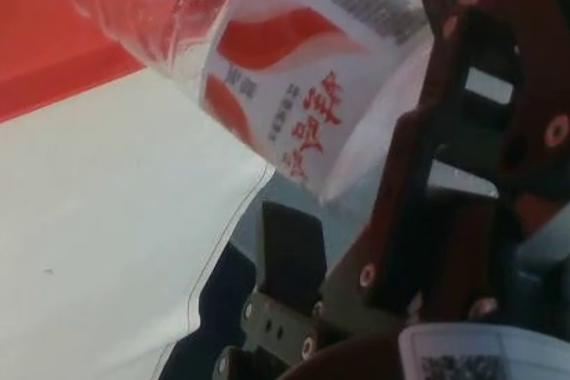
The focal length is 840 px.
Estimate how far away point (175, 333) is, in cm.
90.2
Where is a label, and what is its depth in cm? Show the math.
Location: (318, 29)
Endpoints: (230, 1), (375, 95)
Span in the image = sqrt((375 - 230)^2 + (95 - 1)^2) = 173 px
Actual span: about 4.9 cm
Depth = focal length * actual span / span in the image = 840 * 4.9 / 173 = 23.8 cm
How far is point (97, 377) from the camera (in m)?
0.78
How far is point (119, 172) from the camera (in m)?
0.52
